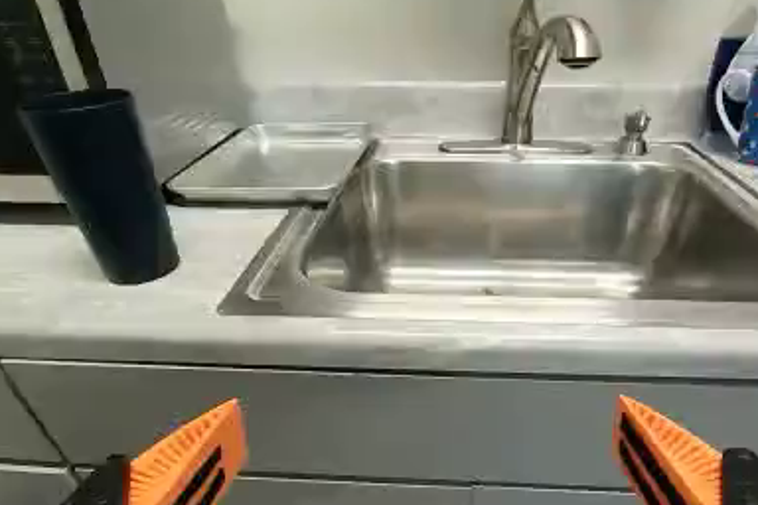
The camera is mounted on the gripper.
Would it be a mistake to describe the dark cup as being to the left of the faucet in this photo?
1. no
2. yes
1.

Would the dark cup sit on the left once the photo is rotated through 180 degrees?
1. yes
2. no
2.

